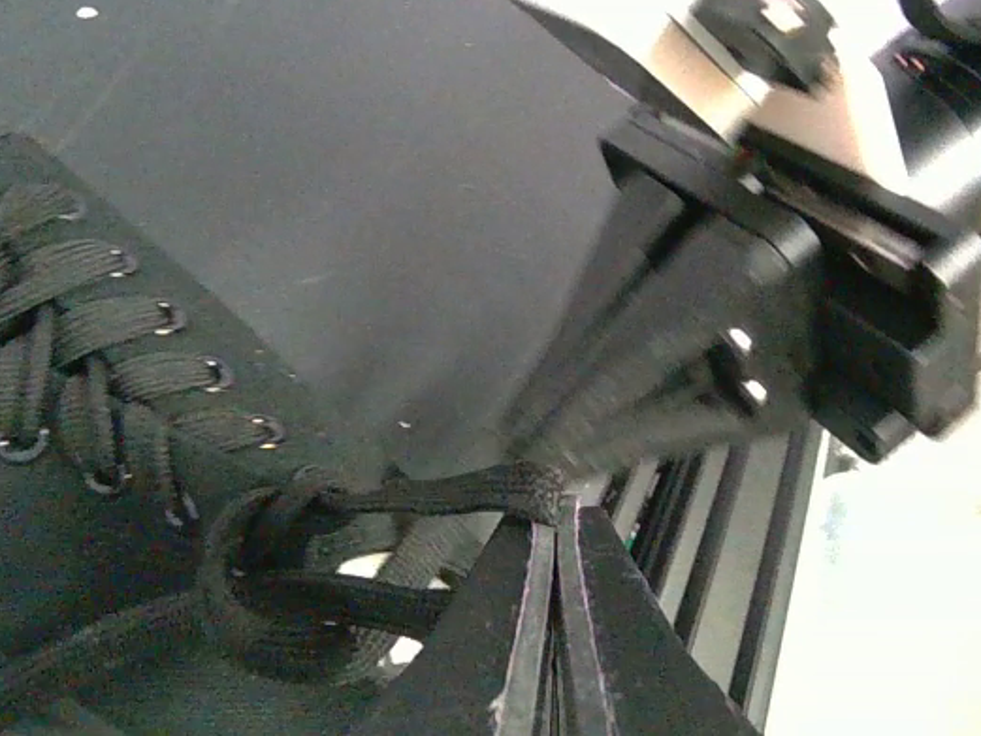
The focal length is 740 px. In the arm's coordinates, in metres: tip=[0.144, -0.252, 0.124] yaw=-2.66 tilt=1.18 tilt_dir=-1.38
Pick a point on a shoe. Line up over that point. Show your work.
Shoe: at (151, 524)
Going straight down, the gripper lands at: (265, 671)
Gap right in the picture ≈ -0.039 m
Gap up in the picture ≈ 0.014 m
Picture right, in the arm's axes = (cos(yaw), sin(yaw)) = (cos(-2.66), sin(-2.66)) = (-0.886, -0.463)
Picture up, in the arm's axes = (-sin(yaw), cos(yaw)) = (0.463, -0.886)
Move = gap right * picture right + gap up * picture up = -0.039 * (-0.886, -0.463) + 0.014 * (0.463, -0.886) = (0.041, 0.006) m
Goal = tip + move = (0.144, -0.252) + (0.041, 0.006) = (0.185, -0.246) m
Length of the move = sqrt(0.041^2 + 0.006^2) = 0.041 m
Lined up to begin with (within 0.02 m)? 0.041 >= 0.02, so no
